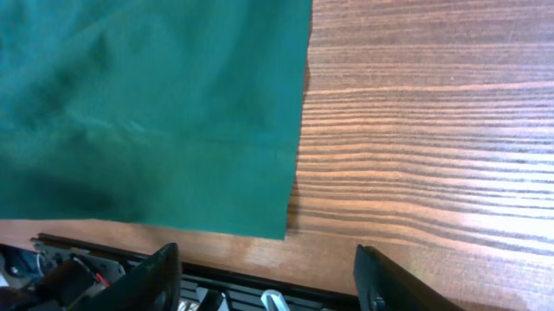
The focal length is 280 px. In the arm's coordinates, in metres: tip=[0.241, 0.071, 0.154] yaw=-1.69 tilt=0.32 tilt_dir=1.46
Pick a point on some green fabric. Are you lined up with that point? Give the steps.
Green fabric: at (151, 85)
Going straight down, the gripper lands at: (338, 118)
Gap right in the image ≈ -0.196 m
Gap up in the image ≈ 0.014 m
Image right, in the arm's axes = (cos(yaw), sin(yaw)) = (cos(-1.69), sin(-1.69)) = (-0.119, -0.993)
Image up, in the arm's axes = (-sin(yaw), cos(yaw)) = (0.993, -0.119)
Move = gap right × image right + gap up × image up = -0.196 × (-0.119, -0.993) + 0.014 × (0.993, -0.119) = (0.037, 0.193) m
Target = tip + move = (0.241, 0.071) + (0.037, 0.193) = (0.278, 0.264) m
Distance to move = √(0.037² + 0.193²) = 0.197 m
Lined up (within 0.02 m)? 0.197 ≥ 0.02, so no
